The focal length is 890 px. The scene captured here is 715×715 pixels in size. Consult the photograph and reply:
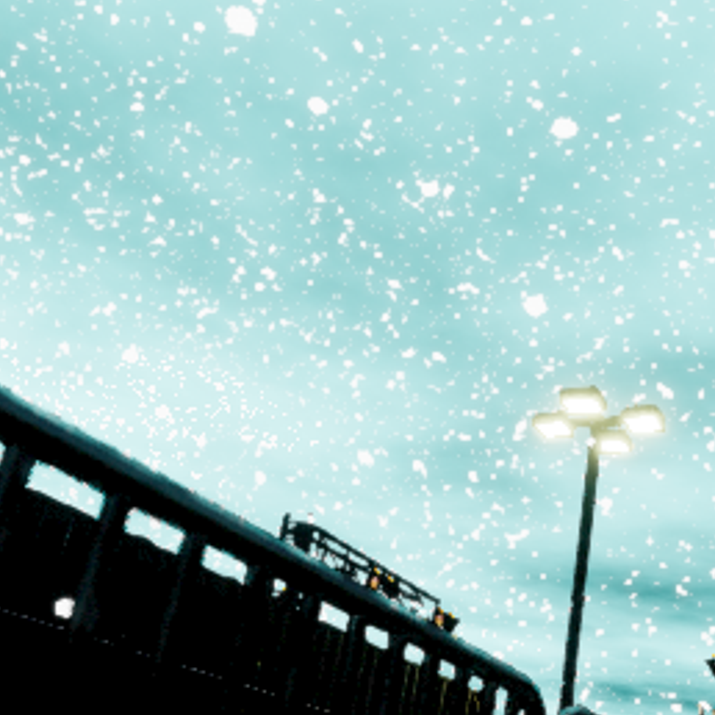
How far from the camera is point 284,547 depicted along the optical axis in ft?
2.89

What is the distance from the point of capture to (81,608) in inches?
26.9

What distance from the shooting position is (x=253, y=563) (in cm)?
86

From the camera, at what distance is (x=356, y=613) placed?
38.9 inches

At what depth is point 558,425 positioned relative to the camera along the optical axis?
17.1 metres

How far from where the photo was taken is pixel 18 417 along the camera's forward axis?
0.65 metres
